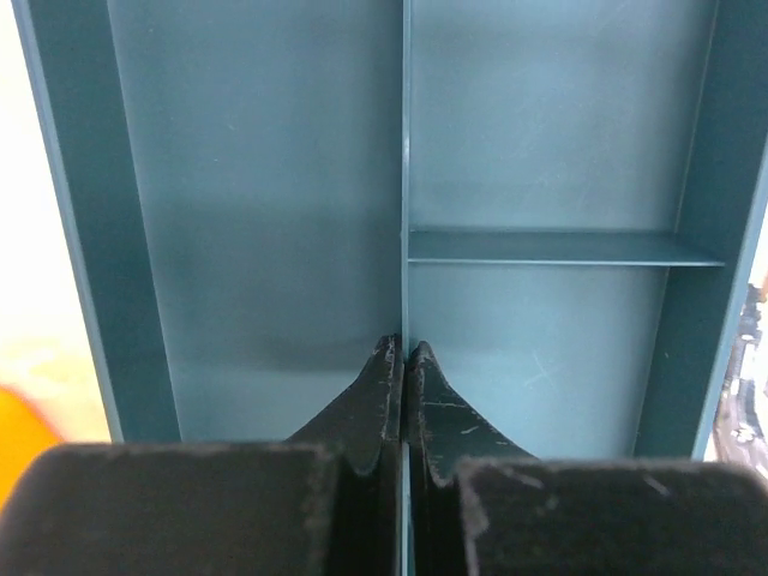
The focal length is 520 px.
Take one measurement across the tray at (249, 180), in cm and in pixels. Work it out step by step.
True size ≈ 17.0 cm
Edges: (65, 229), (759, 229)
Apparent size = 759 − 65 = 694 px
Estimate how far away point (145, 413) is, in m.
0.161
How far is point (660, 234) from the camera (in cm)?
14.5
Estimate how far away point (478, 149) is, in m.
0.142
